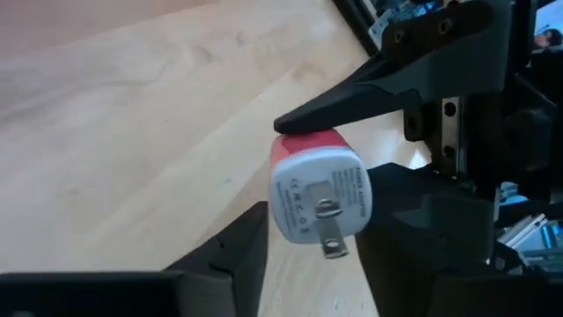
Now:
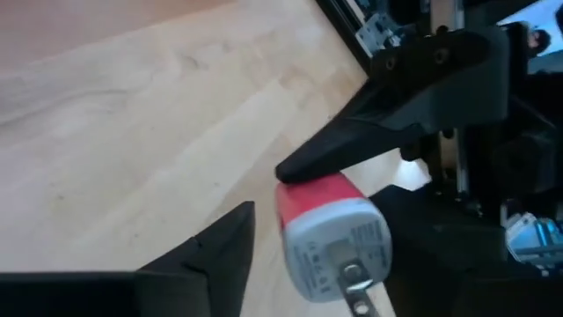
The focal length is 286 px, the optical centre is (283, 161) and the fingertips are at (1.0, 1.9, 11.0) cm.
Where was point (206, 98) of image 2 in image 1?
[218, 92]
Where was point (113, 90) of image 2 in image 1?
[123, 81]
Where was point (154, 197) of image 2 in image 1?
[164, 194]
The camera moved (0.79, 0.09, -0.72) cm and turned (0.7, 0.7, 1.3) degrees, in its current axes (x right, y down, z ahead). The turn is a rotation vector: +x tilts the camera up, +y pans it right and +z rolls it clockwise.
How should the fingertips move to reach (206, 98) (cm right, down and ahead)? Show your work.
Same point in image 1: (218, 92)
Lens distortion: small
Corrected for the turn = (218, 92) rotated by (-0.7, -0.7, -1.3) degrees = (213, 97)
Parallax in x = 213 − 206 = 7 px, too small to triangulate
Depth ≈ 23.9 cm
Right of the camera = (x − centre x) × depth ÷ focal length = (206 − 283) × 23.9 ÷ 286 = -6.4 cm
Down from the camera = (y − centre y) × depth ÷ focal length = (98 − 161) × 23.9 ÷ 286 = -5.3 cm
Offset = (right, down, depth) − fingertips = (-6.4, -5.3, 23.9) − (1.0, 1.9, 11.0) = (-7.4, -7.2, 12.9) cm
Between the fingers? no
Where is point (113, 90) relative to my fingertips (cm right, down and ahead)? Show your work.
Same point in image 1: (123, 81)
Lens distortion: small
Corrected for the turn = (123, 81) rotated by (-0.7, -0.7, -1.3) degrees = (117, 88)
Parallax in x = 117 − 113 = 4 px, too small to triangulate
Depth ≈ 18.7 cm
Right of the camera ≈ -11.3 cm
Down from the camera ≈ -4.7 cm
Offset = (right, down, depth) − fingertips = (-11.3, -4.7, 18.7) − (1.0, 1.9, 11.0) = (-12.3, -6.6, 7.7) cm
Between the fingers? no
